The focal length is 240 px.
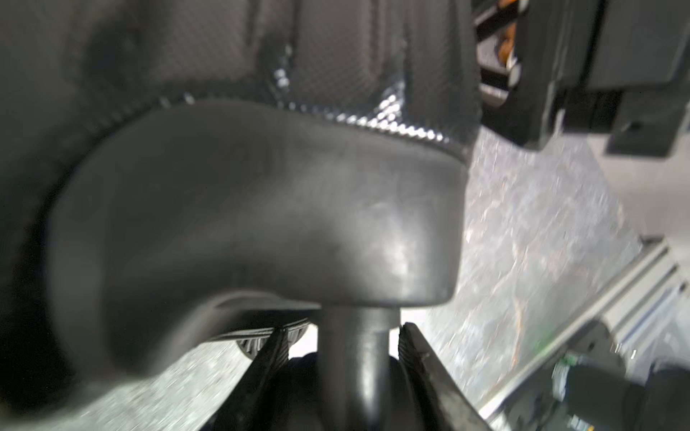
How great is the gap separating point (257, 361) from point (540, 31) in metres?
0.129

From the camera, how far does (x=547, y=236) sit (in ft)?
1.125

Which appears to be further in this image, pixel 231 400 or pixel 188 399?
pixel 188 399

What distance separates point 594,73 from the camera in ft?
0.224

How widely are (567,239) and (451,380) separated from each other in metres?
0.412

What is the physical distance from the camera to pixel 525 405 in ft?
0.882

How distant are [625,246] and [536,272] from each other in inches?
7.94

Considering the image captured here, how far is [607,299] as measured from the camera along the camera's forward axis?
34.8 cm

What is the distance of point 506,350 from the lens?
28.9 centimetres

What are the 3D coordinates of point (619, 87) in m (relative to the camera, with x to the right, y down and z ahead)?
(0.076, -0.031, 0.066)

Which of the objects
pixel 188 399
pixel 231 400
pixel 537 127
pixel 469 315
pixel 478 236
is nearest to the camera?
pixel 231 400

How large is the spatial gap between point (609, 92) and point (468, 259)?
0.841ft

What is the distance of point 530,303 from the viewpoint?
312mm

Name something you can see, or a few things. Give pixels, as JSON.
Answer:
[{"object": "wheel post", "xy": [358, 347]}]

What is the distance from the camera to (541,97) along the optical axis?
0.081 meters

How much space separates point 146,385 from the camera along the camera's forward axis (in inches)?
7.64

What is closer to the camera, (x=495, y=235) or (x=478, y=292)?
(x=478, y=292)

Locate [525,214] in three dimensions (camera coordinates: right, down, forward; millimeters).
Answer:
(256, 8, 339)
